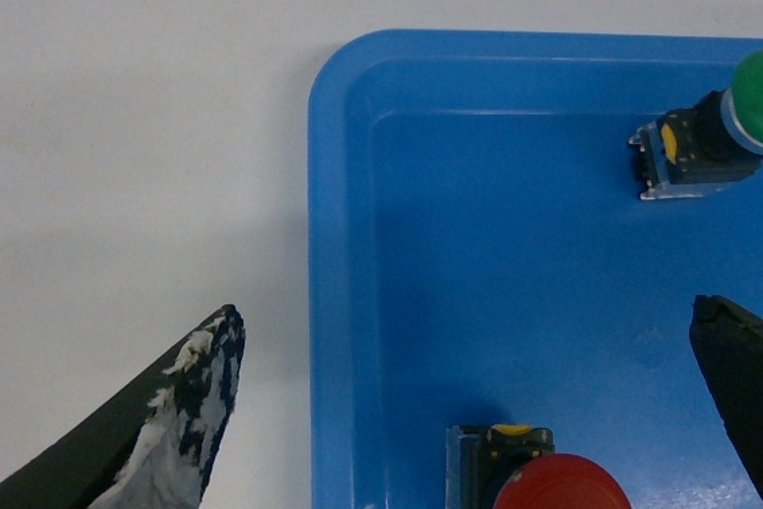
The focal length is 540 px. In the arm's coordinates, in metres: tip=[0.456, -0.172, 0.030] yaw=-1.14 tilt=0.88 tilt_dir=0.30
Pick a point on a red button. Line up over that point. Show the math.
Red button: at (561, 481)
Going straight down, the gripper lands at: (408, 354)
Gap right in the picture ≈ 0.028 m
Gap up in the picture ≈ -0.034 m
Picture right, in the arm's axes = (cos(yaw), sin(yaw)) = (cos(-1.14), sin(-1.14)) = (0.418, -0.909)
Picture up, in the arm's axes = (-sin(yaw), cos(yaw)) = (0.909, 0.418)
Move = gap right * picture right + gap up * picture up = 0.028 * (0.418, -0.909) + (-0.034) * (0.909, 0.418) = (-0.019, -0.040) m
Goal = tip + move = (0.456, -0.172) + (-0.019, -0.040) = (0.437, -0.212) m
Distance to move = sqrt((-0.019)^2 + (-0.040)^2) = 0.044 m
Lined up to begin with (within 0.02 m)? 0.044 >= 0.02, so no
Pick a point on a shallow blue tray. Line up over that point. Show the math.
Shallow blue tray: at (498, 280)
Going straight down, the gripper lands at: (408, 354)
Gap right in the picture ≈ 0.036 m
Gap up in the picture ≈ 0.028 m
Picture right, in the arm's axes = (cos(yaw), sin(yaw)) = (cos(-1.14), sin(-1.14)) = (0.418, -0.909)
Picture up, in the arm's axes = (-sin(yaw), cos(yaw)) = (0.909, 0.418)
Move = gap right * picture right + gap up * picture up = 0.036 * (0.418, -0.909) + 0.028 * (0.909, 0.418) = (0.041, -0.021) m
Goal = tip + move = (0.456, -0.172) + (0.041, -0.021) = (0.497, -0.193) m
Distance to move = sqrt(0.041^2 + (-0.021)^2) = 0.046 m
Lined up to begin with (within 0.02 m)? 0.046 >= 0.02, so no
